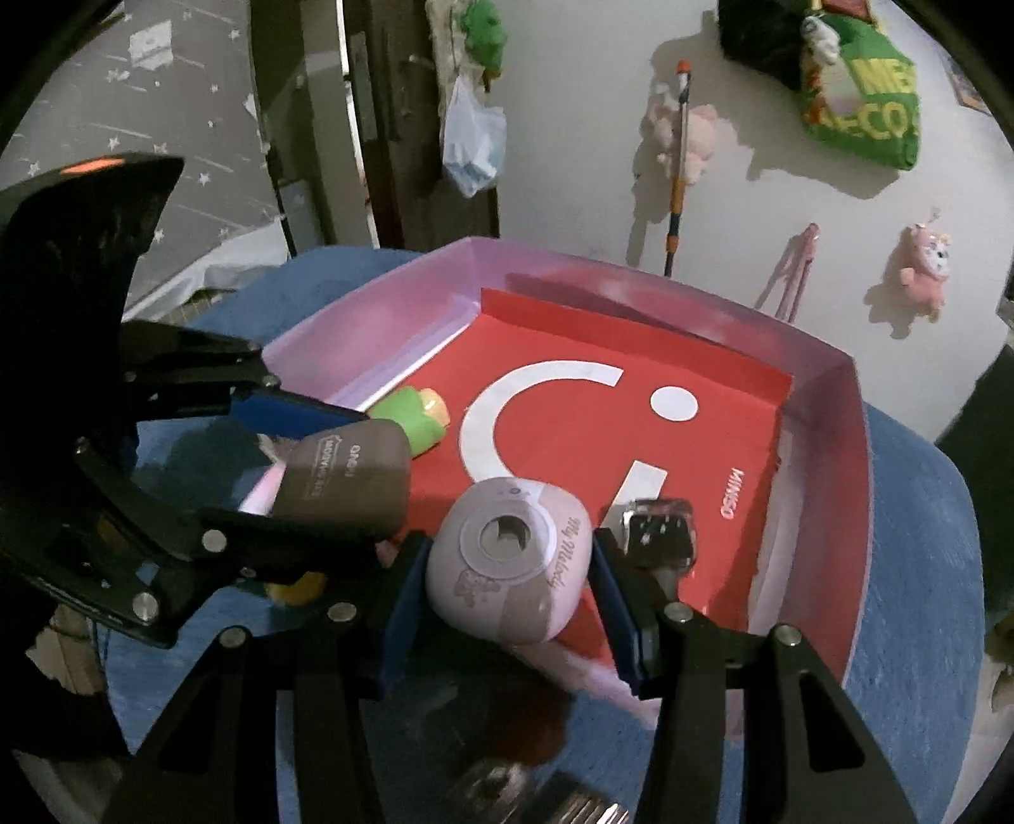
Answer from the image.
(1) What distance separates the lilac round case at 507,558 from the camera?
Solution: 10.2 cm
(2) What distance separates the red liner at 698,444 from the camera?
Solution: 21.7 cm
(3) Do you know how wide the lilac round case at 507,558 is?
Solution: 4.5 cm
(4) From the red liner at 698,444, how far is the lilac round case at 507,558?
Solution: 16.5 cm
